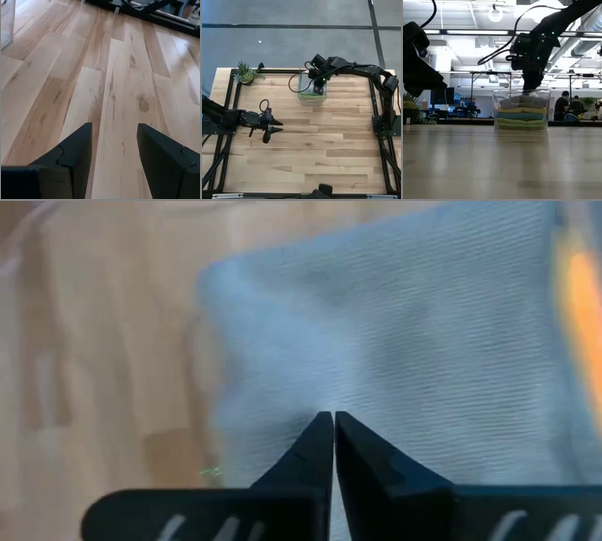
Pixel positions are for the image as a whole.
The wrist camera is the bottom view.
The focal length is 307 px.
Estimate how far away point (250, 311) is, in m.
0.209
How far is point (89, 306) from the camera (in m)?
0.216
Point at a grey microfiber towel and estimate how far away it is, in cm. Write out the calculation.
Pixel: (395, 333)
Edge pixels: (223, 345), (566, 342)
Apparent size = √((566 − 223)² + (345 − 342)²) = 343 px
True size ≈ 21.5 cm
Distance from the camera = focal length × true size / apparent size = 307 × 21.5 / 343 = 19.2 cm
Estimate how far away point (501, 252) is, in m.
0.185
